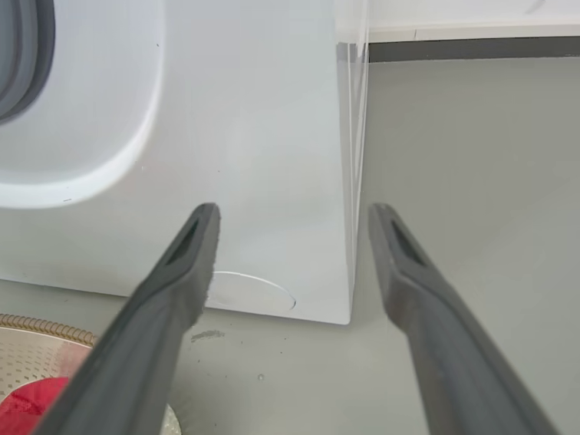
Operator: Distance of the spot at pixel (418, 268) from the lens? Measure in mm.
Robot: 88
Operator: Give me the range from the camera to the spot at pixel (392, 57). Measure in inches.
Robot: 30.7
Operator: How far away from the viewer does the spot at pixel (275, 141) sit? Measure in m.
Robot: 0.218
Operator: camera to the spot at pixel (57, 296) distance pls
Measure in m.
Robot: 0.550
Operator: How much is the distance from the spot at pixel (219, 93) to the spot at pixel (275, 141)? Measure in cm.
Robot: 4.2
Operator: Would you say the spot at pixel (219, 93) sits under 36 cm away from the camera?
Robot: yep
